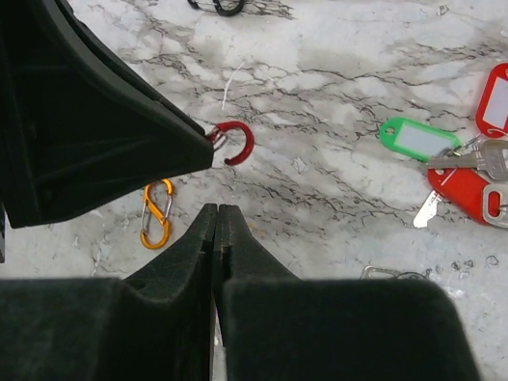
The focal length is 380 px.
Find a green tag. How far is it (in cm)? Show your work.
Location: (405, 136)
Edge pixels: (381, 128), (443, 149)
Size in pixels = √((443 − 381)² + (149 − 128)²) = 65 px
Real size ≈ 3.8 cm
Depth = focal length × real size ÷ size in pixels = 380 × 3.8 ÷ 65 = 22.2 cm
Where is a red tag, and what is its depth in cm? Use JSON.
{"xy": [497, 109], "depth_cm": 22.4}
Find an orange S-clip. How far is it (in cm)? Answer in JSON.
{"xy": [148, 204], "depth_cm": 26.9}
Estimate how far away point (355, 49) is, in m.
0.266
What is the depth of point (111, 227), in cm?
27.6
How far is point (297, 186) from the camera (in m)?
0.248
